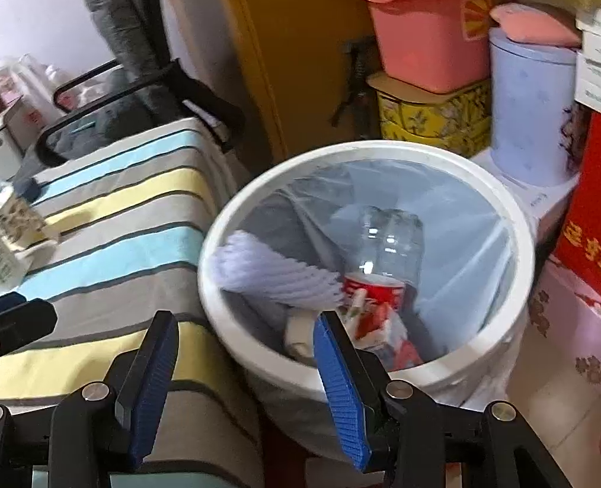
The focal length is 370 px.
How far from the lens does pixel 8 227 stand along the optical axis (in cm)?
27.4

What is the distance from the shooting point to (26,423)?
0.059 m

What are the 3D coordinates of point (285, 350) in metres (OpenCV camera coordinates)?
(-0.009, 0.076, 0.254)

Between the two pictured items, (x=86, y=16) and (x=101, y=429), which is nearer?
(x=101, y=429)

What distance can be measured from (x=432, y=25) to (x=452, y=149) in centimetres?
25.5

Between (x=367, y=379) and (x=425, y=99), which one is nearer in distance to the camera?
(x=367, y=379)

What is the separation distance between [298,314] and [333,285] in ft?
0.119

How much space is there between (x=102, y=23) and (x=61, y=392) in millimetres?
579

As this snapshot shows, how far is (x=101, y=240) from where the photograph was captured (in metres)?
0.314

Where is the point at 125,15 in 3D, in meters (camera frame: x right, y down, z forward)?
(-0.276, -0.382, 0.466)

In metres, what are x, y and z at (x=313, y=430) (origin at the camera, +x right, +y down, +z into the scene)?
(0.013, 0.134, 0.240)

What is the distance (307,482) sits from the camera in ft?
1.163

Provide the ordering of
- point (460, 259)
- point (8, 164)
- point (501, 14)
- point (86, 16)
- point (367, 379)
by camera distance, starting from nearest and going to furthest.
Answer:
point (367, 379), point (460, 259), point (501, 14), point (8, 164), point (86, 16)

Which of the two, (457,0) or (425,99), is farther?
(425,99)

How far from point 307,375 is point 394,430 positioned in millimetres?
115

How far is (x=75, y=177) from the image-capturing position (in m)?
0.435

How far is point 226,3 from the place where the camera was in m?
0.559

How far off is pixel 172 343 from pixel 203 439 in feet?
0.339

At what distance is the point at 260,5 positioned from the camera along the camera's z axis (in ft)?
1.808

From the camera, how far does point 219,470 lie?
16.8cm

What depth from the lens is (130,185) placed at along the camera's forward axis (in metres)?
0.378

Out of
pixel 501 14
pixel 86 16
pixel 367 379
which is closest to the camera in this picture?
pixel 367 379

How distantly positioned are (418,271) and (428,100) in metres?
0.413
